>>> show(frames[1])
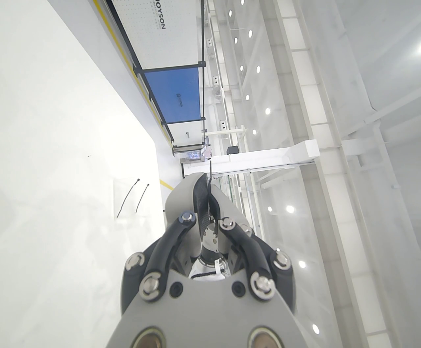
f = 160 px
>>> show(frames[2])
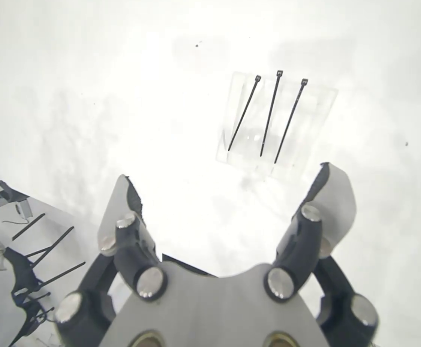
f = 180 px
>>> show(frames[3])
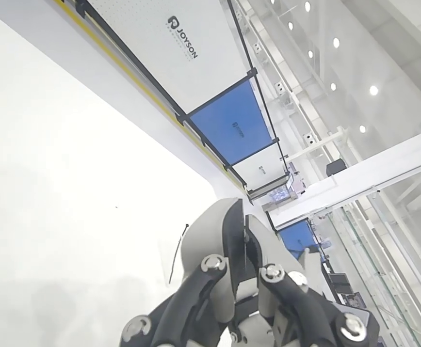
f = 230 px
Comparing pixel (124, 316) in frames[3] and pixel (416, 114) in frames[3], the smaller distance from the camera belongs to pixel (124, 316) in frames[3].
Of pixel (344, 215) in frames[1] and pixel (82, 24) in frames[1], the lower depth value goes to pixel (82, 24) in frames[1].
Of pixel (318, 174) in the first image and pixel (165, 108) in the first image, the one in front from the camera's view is pixel (165, 108) in the first image.
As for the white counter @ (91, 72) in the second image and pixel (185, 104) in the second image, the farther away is the white counter @ (91, 72) in the second image.
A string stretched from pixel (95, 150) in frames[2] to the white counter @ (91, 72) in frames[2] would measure 0.13 m.
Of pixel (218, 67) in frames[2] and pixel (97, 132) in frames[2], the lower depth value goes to pixel (218, 67) in frames[2].
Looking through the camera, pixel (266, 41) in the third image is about 5.68 m away.
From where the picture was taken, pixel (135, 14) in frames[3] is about 1.92 m away.
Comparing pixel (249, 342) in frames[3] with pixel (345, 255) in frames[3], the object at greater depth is pixel (345, 255) in frames[3].
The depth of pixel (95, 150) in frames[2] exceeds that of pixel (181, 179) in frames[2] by 0.05 m.
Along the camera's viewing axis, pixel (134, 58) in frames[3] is 2.10 m out.
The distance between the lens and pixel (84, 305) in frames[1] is 0.21 m.
